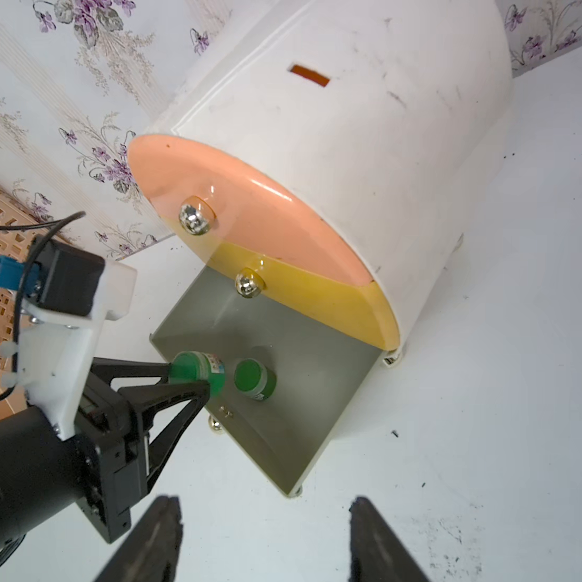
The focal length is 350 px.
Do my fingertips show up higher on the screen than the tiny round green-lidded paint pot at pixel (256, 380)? No.
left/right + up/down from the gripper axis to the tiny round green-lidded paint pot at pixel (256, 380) 0.001 m left; 0.119 m down.
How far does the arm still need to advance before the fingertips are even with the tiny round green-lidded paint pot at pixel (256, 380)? Approximately 0.217 m.
